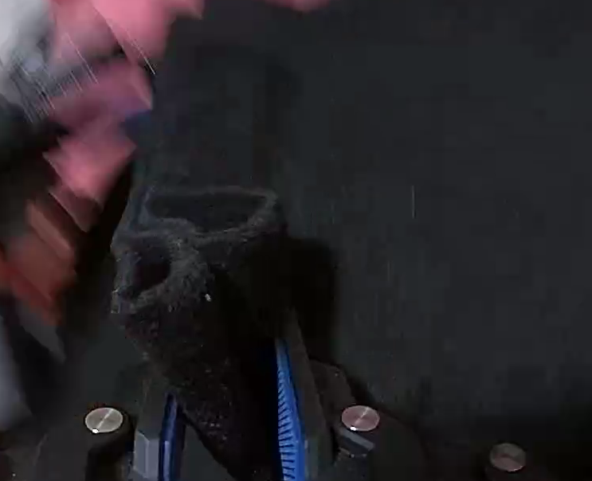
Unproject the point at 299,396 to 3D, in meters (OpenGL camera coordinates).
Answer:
(0.001, -0.029, -0.087)

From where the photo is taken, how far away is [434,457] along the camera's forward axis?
75mm

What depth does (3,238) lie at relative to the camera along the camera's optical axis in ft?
0.816

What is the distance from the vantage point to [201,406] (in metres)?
0.091

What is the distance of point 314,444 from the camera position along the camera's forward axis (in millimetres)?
76

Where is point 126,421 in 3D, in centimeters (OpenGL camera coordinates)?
(-2.9, -3.3, -7.9)

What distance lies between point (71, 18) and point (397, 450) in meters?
1.056

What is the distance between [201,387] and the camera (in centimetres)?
8.9

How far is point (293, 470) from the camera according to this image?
7.5 centimetres

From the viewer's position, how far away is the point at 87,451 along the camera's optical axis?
69mm

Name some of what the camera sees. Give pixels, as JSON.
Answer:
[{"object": "black pants", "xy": [558, 147]}]

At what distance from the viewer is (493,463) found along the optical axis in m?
0.071
